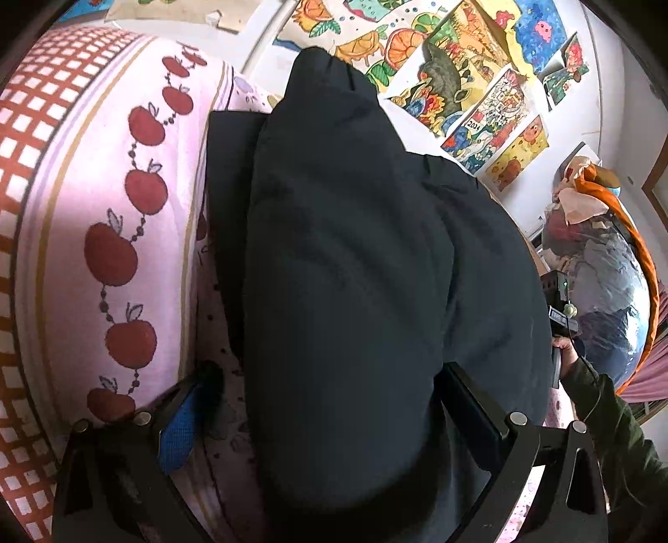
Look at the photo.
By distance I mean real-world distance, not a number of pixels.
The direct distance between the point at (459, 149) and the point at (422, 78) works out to 30.3 cm.
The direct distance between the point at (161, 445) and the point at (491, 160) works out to 105.0 cm.
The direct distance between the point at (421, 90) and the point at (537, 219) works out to 124.3 cm.
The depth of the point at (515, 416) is 6.2 cm.
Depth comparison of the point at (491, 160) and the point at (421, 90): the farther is the point at (491, 160).
